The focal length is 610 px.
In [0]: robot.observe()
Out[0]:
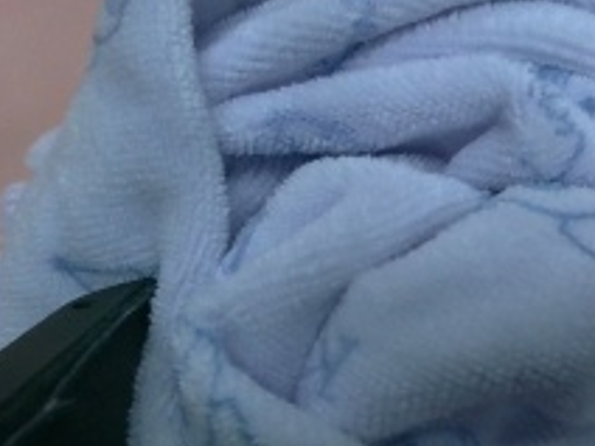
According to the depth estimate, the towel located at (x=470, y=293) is 6.6 cm from the camera.
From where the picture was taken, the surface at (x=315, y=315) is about 7.5 cm away.
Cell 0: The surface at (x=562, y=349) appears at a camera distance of 6.3 cm.
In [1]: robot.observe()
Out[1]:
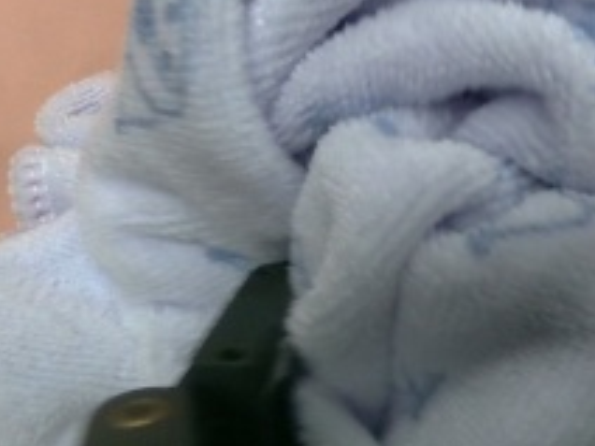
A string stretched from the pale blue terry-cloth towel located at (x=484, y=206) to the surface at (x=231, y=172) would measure 3.4 cm.
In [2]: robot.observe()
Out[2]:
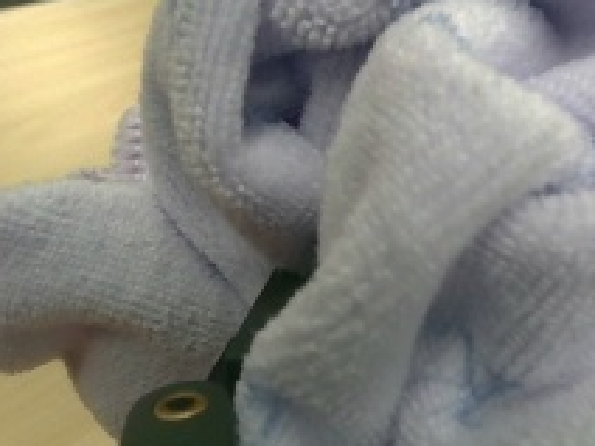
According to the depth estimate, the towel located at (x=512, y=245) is 6.0 cm from the camera.
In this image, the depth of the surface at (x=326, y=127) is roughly 8.7 cm.
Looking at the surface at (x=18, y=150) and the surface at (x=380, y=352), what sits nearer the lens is the surface at (x=380, y=352).
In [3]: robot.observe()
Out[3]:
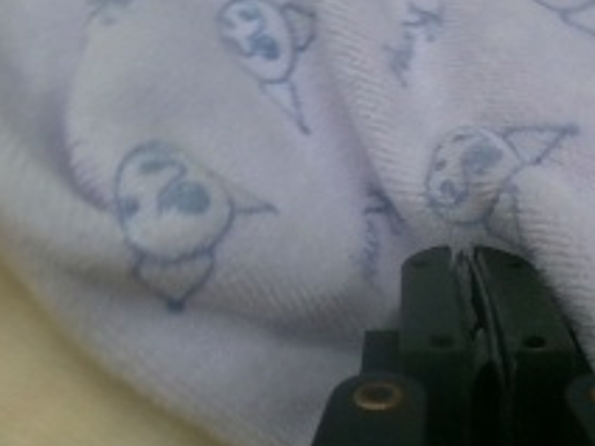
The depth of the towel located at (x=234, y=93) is 11.4 cm.
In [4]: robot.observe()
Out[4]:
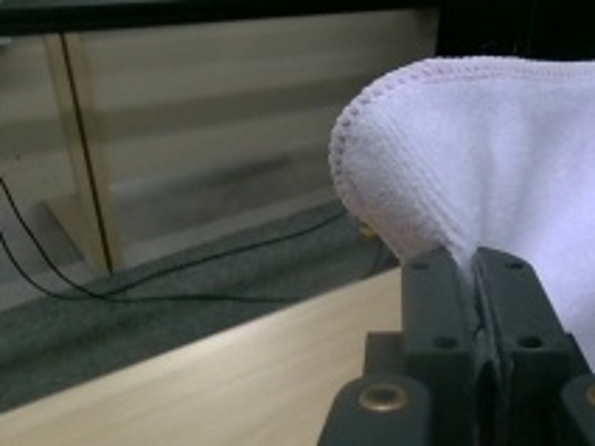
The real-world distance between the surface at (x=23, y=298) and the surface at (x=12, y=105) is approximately 47.2 cm.
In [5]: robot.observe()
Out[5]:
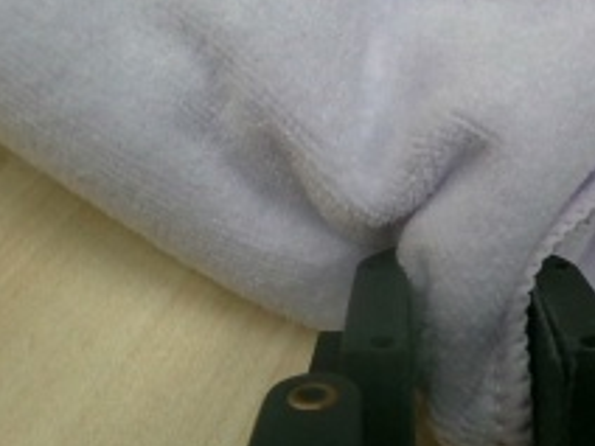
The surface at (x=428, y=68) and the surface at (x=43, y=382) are 9.7 cm apart.
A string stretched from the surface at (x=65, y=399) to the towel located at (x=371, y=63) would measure 9.0 cm.
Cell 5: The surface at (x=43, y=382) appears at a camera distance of 13.0 cm.
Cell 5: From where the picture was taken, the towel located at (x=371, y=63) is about 11.7 cm away.
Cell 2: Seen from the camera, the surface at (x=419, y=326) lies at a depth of 6.6 cm.
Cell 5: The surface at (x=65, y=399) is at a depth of 12.9 cm.
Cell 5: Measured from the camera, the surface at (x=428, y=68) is 10.9 cm away.
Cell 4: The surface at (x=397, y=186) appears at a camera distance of 12.1 cm.
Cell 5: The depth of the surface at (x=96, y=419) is 12.8 cm.
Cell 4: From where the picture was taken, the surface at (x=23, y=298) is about 153.0 cm away.
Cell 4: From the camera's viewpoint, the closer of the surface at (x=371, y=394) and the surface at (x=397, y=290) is the surface at (x=371, y=394).
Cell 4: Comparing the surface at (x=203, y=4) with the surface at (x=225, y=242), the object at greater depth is the surface at (x=225, y=242).
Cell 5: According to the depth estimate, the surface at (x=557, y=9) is 11.4 cm from the camera.
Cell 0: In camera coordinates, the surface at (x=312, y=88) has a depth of 8.1 cm.
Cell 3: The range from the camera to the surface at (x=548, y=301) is 8.3 cm.
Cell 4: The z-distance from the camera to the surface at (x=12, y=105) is 130.0 cm.
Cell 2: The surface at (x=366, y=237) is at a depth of 6.6 cm.
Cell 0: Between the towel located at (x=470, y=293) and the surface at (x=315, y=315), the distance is 1.9 cm.
